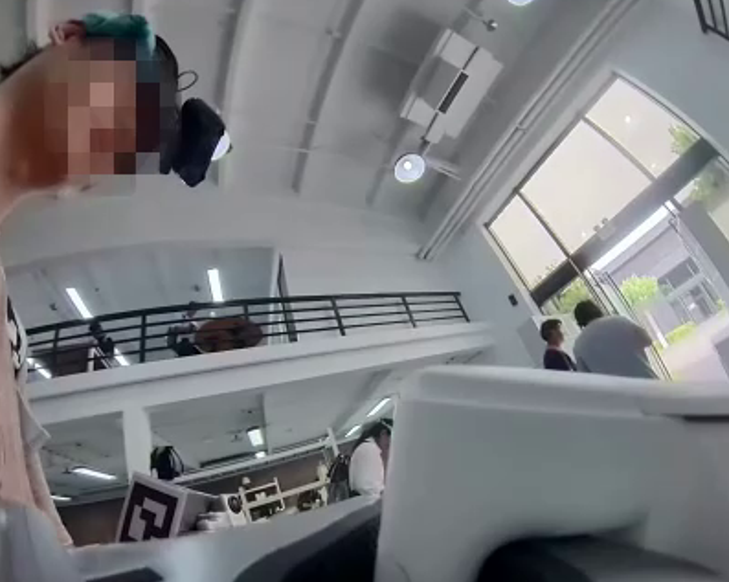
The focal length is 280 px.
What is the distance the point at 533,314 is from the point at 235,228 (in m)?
4.452

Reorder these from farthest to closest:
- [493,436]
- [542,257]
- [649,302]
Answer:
[542,257] → [649,302] → [493,436]

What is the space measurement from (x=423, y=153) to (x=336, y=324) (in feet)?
8.744

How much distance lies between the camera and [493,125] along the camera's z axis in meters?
3.652

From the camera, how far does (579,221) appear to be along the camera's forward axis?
3.078 metres

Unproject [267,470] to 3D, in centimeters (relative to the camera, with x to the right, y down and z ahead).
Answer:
(-194.0, 317.0, 440.7)

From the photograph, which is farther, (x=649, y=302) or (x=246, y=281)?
(x=246, y=281)

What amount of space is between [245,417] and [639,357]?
436.8cm

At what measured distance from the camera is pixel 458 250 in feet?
15.103

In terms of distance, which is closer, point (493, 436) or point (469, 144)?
point (493, 436)

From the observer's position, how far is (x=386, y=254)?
461.9cm

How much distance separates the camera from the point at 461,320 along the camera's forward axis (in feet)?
13.922

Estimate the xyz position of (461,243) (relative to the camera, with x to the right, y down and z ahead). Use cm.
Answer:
(161.1, -85.2, 454.9)

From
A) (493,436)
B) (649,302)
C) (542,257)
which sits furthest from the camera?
(542,257)

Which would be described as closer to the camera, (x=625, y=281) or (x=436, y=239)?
(x=625, y=281)

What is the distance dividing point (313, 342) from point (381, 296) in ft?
4.192

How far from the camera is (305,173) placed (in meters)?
4.325

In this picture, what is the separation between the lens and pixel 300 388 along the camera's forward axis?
317.6 cm

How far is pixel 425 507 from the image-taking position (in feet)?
0.176

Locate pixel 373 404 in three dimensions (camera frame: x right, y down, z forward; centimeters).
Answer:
(11.1, 193.7, 448.9)

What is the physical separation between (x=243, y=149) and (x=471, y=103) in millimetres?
3138

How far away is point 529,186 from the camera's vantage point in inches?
149.03

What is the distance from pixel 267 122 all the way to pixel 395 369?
3.868m
